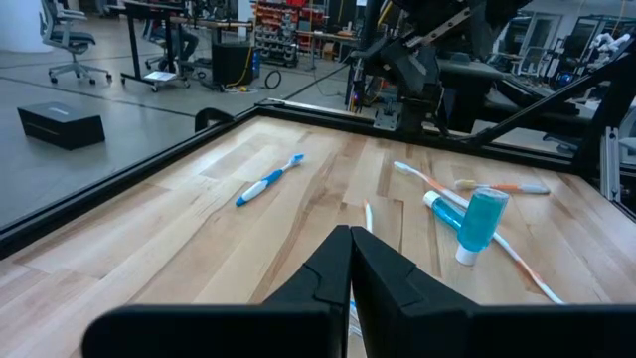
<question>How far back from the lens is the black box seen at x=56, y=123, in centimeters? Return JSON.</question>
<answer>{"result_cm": 185}</answer>
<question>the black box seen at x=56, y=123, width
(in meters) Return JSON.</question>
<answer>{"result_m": 0.25}</answer>
